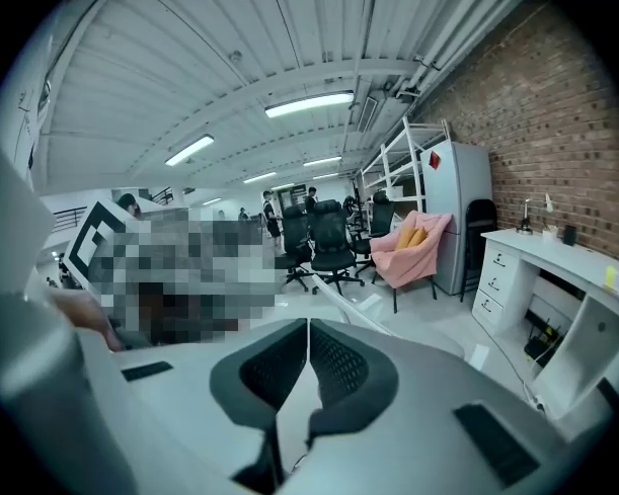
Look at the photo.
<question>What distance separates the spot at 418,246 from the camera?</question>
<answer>1.20 m.</answer>
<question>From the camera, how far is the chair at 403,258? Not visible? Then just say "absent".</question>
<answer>1.22 m.</answer>
